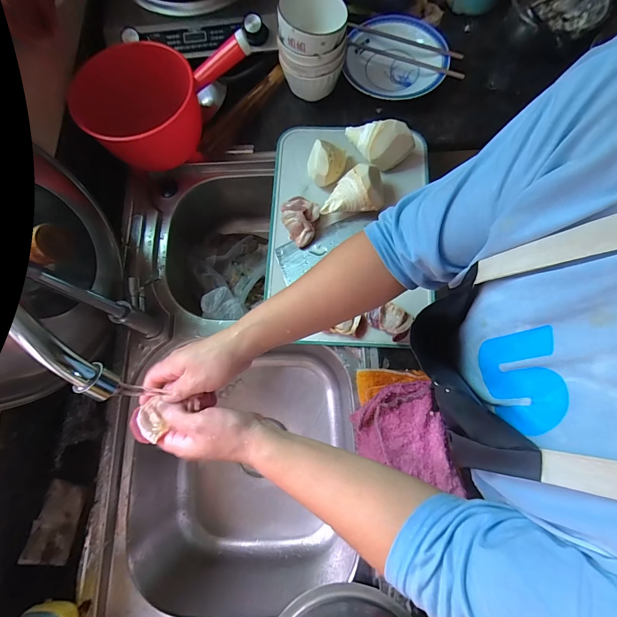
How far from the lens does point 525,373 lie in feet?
0.755

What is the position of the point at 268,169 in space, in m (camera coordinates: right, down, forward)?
(-0.076, -0.266, 0.611)

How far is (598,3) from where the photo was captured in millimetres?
609

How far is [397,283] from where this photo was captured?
13.58 inches

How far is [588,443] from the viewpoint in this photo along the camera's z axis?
0.191 metres

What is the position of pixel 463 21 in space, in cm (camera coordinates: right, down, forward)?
(32.0, -59.0, 65.9)

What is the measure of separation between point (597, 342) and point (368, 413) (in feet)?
1.009

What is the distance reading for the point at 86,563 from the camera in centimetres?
44.7

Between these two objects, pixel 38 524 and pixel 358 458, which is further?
pixel 38 524

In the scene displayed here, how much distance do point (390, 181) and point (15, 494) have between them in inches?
28.90

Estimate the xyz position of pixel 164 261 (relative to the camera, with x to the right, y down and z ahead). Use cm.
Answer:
(-26.3, -8.5, 58.2)

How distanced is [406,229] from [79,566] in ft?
2.038

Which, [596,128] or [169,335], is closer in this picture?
[596,128]

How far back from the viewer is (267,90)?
25.00 inches

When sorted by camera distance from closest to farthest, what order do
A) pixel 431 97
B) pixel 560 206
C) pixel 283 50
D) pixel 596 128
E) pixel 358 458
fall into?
pixel 596 128 → pixel 560 206 → pixel 358 458 → pixel 283 50 → pixel 431 97

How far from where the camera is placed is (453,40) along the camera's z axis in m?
0.674

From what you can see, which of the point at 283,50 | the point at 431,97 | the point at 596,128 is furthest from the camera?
the point at 431,97

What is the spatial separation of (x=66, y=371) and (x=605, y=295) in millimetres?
345

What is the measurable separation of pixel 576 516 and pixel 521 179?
21.1cm

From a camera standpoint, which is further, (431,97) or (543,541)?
(431,97)

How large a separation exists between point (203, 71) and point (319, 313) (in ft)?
1.545

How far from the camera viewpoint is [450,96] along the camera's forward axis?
60.7cm

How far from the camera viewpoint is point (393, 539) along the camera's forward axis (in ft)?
0.853
